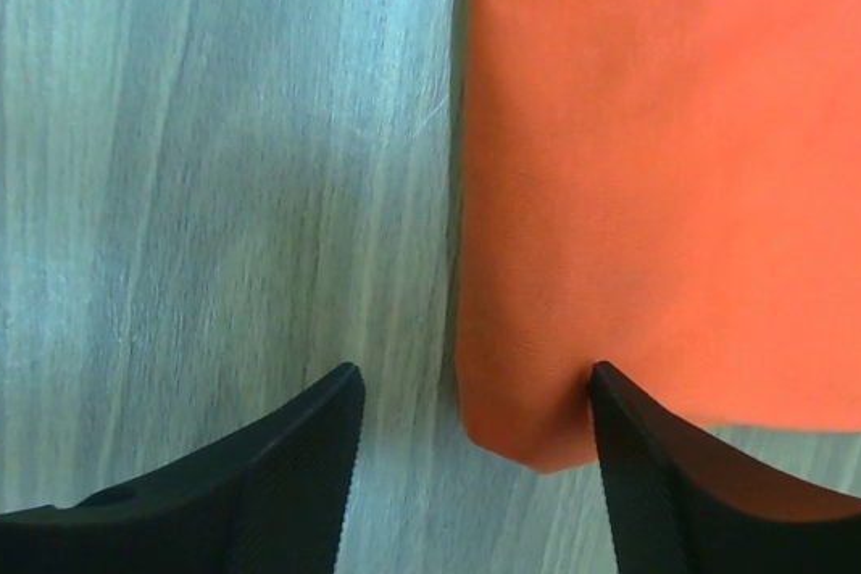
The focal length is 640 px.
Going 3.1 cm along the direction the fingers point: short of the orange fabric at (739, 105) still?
yes
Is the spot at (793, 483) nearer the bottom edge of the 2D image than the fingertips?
yes
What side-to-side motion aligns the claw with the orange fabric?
7.0 cm right
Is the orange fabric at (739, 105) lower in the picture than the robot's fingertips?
no
